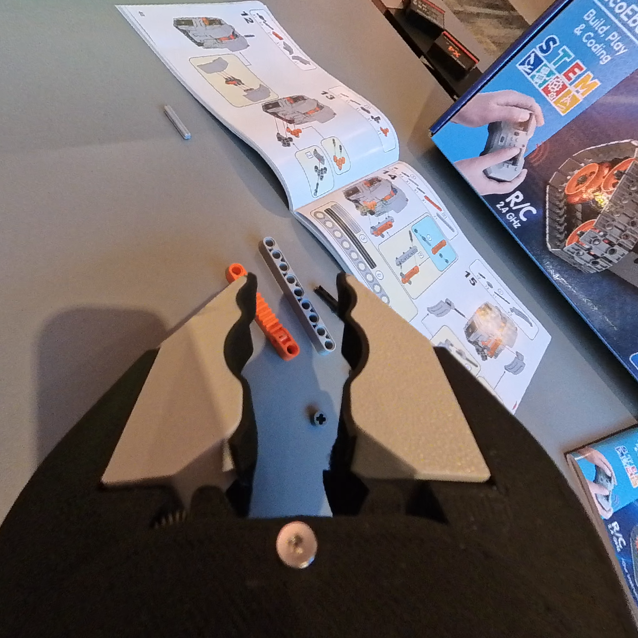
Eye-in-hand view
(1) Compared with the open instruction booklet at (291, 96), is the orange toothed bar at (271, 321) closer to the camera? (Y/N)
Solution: Y
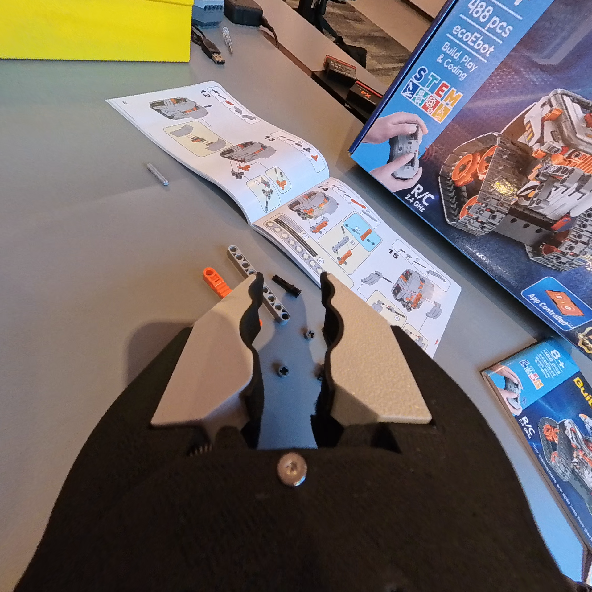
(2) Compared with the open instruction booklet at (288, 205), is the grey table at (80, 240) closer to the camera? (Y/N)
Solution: Y
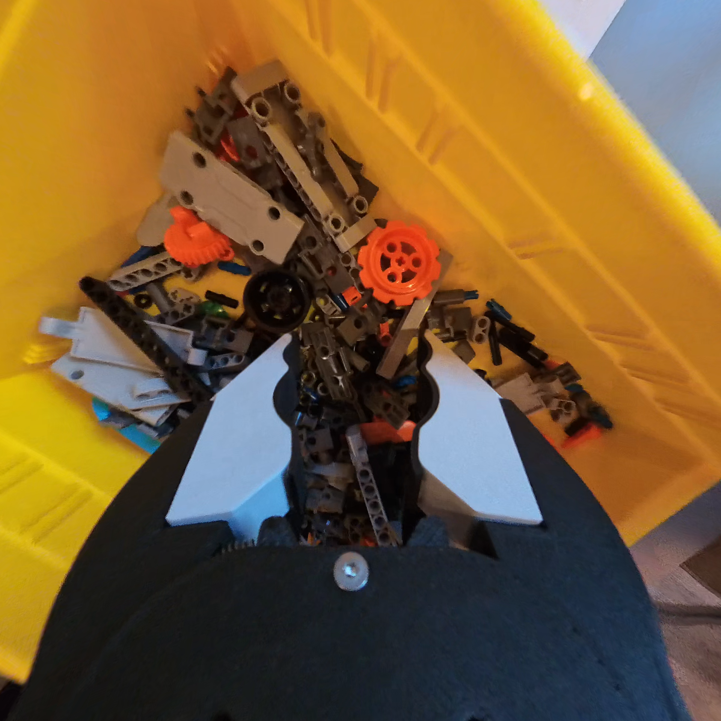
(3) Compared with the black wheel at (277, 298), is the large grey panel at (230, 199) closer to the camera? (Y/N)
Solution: Y
